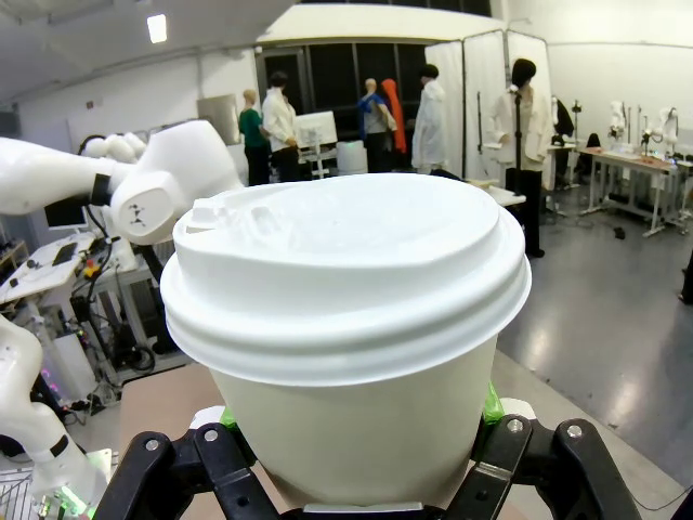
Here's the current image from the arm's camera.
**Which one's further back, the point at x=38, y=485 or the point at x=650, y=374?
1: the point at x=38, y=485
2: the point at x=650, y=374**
2

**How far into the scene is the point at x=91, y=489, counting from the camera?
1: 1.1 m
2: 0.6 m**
2

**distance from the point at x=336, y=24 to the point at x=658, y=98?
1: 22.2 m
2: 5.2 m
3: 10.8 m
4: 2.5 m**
2

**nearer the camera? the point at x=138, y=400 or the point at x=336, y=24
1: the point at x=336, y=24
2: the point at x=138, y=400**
2

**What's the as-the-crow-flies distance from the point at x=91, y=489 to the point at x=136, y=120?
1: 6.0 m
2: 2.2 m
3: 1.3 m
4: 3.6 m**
1

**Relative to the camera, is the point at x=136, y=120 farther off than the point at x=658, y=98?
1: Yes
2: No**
1

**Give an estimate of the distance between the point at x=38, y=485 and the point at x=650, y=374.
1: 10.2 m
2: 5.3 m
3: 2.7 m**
3

